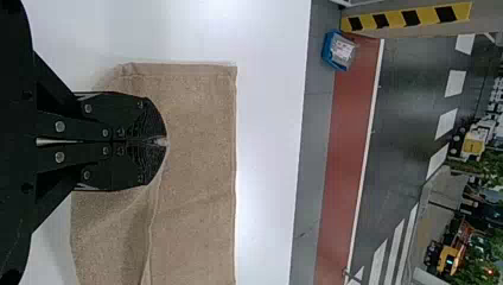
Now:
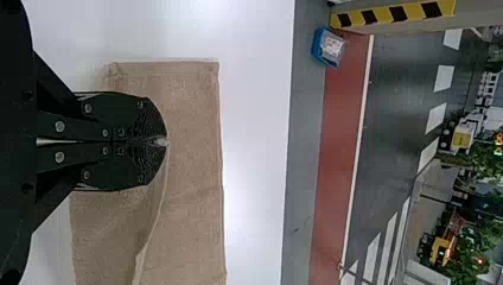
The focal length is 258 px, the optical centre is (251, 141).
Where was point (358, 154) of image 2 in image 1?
[366, 159]
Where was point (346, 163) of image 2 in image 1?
[354, 168]
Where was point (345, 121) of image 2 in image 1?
[354, 126]
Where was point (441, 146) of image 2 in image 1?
[451, 152]
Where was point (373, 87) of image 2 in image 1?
[382, 91]
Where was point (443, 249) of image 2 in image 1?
[451, 258]
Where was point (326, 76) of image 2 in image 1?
[336, 80]
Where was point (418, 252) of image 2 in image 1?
[425, 260]
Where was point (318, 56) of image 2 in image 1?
[328, 60]
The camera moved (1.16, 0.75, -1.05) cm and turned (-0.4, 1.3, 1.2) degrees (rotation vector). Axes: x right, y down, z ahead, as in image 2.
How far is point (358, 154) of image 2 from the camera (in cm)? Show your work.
Same point in image 1: (366, 159)
Lens distortion: small
Corrected for the turn = (366, 159) rotated by (0.4, -1.3, -1.2) degrees = (359, 155)
Shift in x = 359 - 358 = 1 px, too small to triangulate
Depth by eye ~ 304.4 cm
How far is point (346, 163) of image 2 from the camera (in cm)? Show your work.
Same point in image 1: (354, 168)
Lens distortion: small
Corrected for the turn = (354, 168) rotated by (0.4, -1.3, -1.2) degrees = (348, 164)
Shift in x = 348 - 346 = 2 px, too small to triangulate
Depth by eye ~ 284.5 cm
